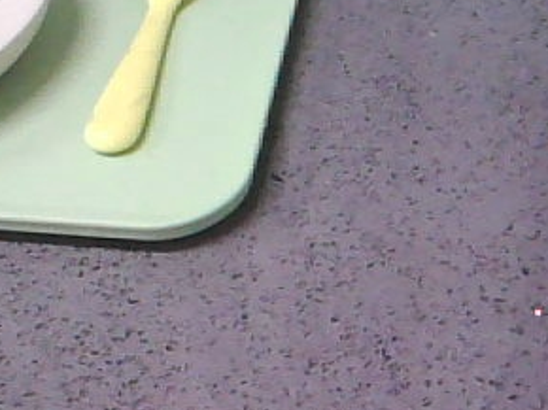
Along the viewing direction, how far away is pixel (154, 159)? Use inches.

Its depth is about 14.4in.

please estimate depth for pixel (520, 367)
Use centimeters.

28.6cm or so.

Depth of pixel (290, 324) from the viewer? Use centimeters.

Pixel (290, 324) sits about 30.4cm away.

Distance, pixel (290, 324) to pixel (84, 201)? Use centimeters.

Roughly 9.8cm in a straight line.

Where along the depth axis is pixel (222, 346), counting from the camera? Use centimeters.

Somewhere near 29.9cm.

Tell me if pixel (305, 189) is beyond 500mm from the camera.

no

